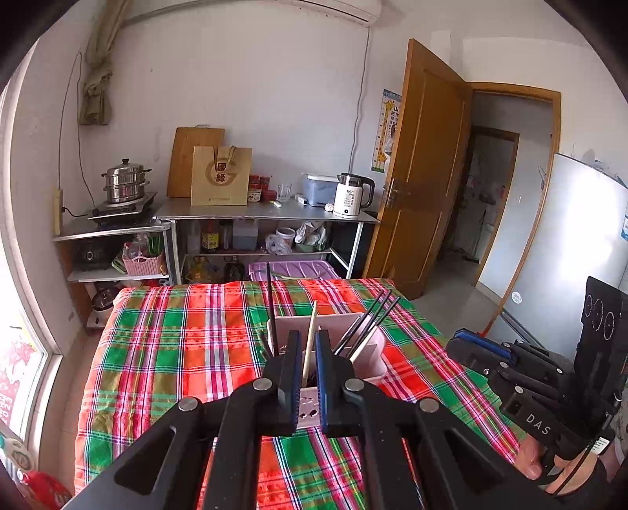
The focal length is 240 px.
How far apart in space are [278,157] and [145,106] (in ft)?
3.201

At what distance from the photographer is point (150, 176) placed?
116.9cm

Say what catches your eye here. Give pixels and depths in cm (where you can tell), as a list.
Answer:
- steel shelf (270, 212): 120.5 cm
- pale chopstick (310, 339)
- plaid tablecloth (168, 341): 39.6 cm
- pink utensil basket (375, 362): 32.2 cm

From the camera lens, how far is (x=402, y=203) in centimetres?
140.3

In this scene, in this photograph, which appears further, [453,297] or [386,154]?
[453,297]

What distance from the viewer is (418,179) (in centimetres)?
136.4

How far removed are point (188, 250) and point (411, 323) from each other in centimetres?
130.7

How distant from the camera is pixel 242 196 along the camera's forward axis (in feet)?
4.028

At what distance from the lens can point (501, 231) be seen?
7.031ft

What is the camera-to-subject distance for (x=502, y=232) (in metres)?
2.132

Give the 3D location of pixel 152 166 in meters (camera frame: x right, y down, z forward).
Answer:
(-0.982, -0.670, 1.145)

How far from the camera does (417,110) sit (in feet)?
3.580

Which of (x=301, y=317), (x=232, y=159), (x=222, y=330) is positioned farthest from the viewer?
(x=232, y=159)

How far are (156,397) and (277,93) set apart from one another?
5.322ft

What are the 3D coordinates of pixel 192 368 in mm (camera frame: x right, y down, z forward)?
(-204, 163, 358)

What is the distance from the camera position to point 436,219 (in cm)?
165.5

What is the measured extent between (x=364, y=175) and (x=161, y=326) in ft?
5.565
